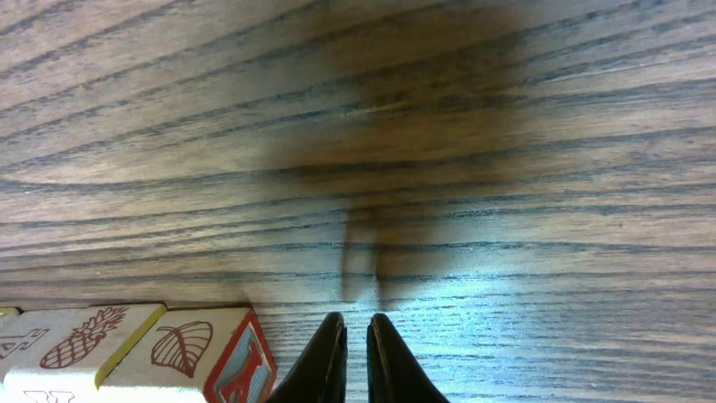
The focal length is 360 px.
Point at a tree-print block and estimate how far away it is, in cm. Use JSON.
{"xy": [199, 354], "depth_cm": 9.5}
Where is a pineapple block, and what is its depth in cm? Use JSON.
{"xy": [85, 337], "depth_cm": 10.6}
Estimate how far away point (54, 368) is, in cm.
9.5
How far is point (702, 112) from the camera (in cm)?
7.0
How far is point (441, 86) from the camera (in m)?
0.08
